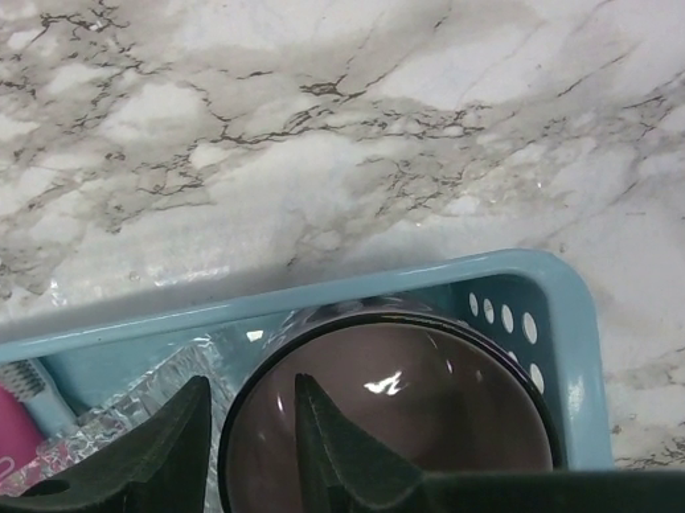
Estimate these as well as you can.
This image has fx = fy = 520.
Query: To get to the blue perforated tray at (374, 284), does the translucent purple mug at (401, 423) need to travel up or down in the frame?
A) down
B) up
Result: B
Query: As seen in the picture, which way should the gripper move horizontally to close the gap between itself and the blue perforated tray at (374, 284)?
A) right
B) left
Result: A
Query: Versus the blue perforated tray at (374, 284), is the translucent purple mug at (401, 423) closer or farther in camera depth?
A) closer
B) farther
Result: B
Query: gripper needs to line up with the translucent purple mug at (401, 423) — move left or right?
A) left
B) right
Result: B
